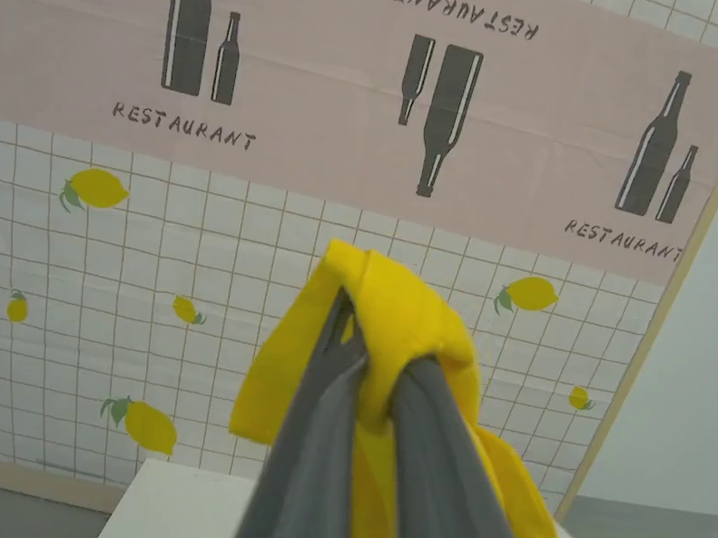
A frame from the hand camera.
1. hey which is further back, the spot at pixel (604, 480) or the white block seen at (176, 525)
I'd go with the spot at pixel (604, 480).
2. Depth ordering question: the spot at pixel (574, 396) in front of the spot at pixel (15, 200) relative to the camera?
no
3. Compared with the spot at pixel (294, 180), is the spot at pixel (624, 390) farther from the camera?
yes
